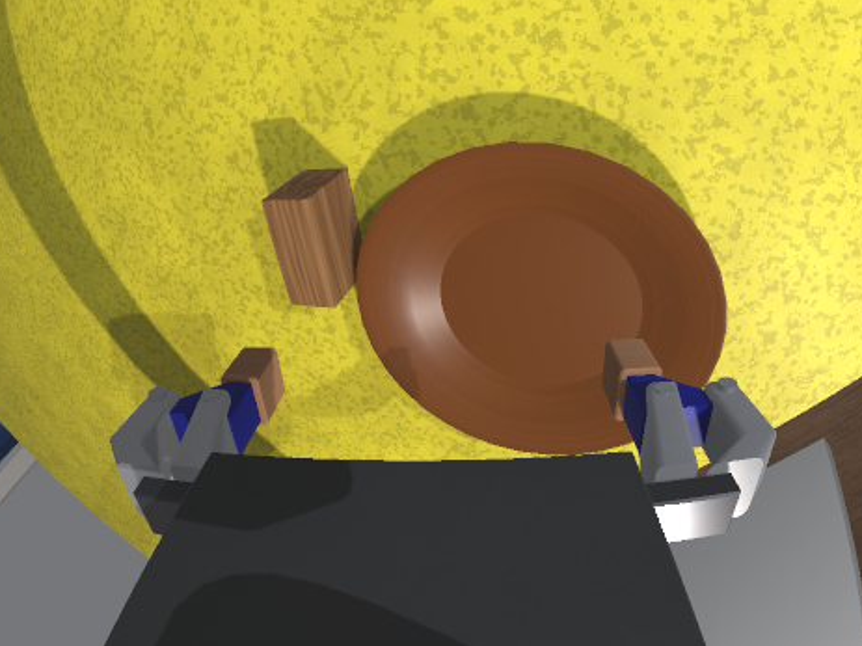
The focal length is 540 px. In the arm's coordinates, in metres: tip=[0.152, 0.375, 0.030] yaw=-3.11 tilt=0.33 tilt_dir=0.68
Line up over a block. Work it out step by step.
Block: pixel (315, 235)
Going straight down, the gripper lands at: (525, 186)
Offset right in the picture ≈ -0.093 m
Offset up in the picture ≈ -0.019 m
Picture right, in the arm's axes = (cos(yaw), sin(yaw)) = (cos(-3.11), sin(-3.11)) = (-1.000, -0.032)
Picture up, in the arm's axes = (-sin(yaw), cos(yaw)) = (0.032, -1.000)
Move = offset right * picture right + offset up * picture up = -0.093 * (-1.000, -0.032) + (-0.019) * (0.032, -1.000) = (0.092, 0.022) m
Target = tip + move = (0.152, 0.375) + (0.092, 0.022) = (0.244, 0.397) m
Length of the move = sqrt(0.092^2 + 0.022^2) = 0.095 m
Lined up before moving (within 0.02 m)? 0.095 >= 0.02, so no
